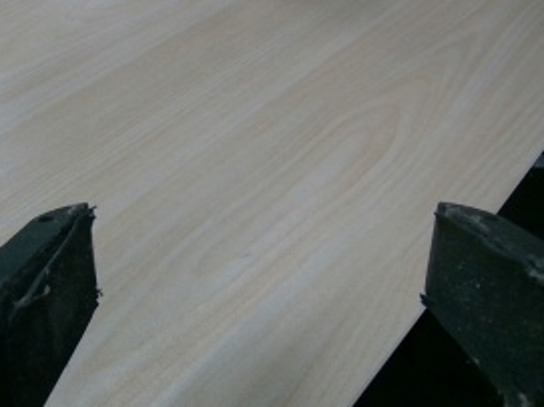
**Camera distance of point (25, 349)?
[a] 327 mm [b] 64 mm [c] 190 mm [d] 111 mm**
b

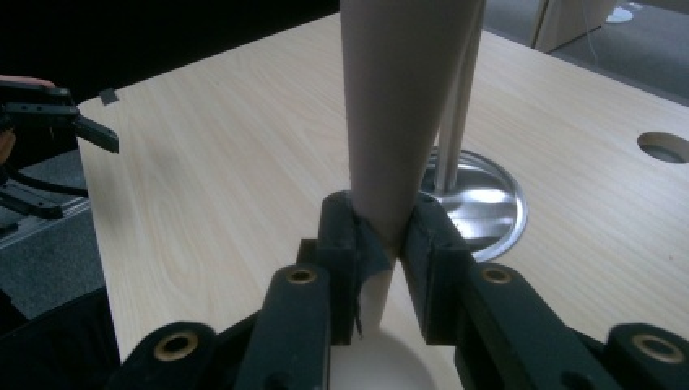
**Camera distance of point (650, 184)?
[a] 325 mm [b] 70 mm [c] 151 mm**
a

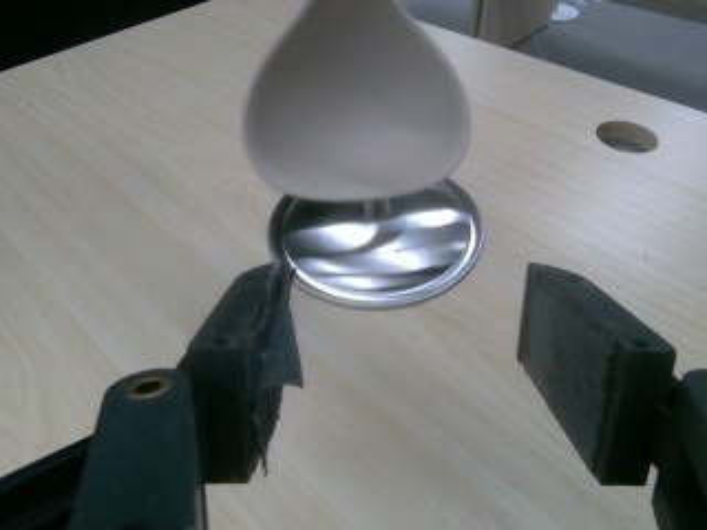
**Camera distance of point (398, 133)?
[a] 189 mm [b] 129 mm**
a

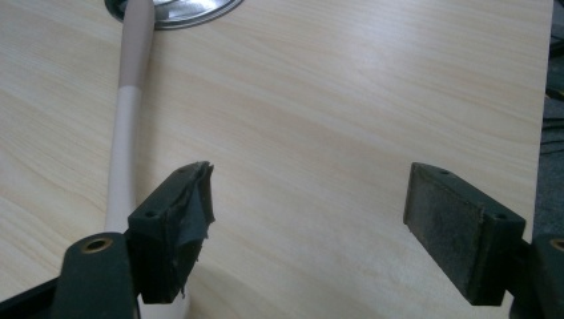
**Camera distance of point (269, 142)?
[a] 40 mm [b] 191 mm [c] 87 mm [d] 18 mm**
b

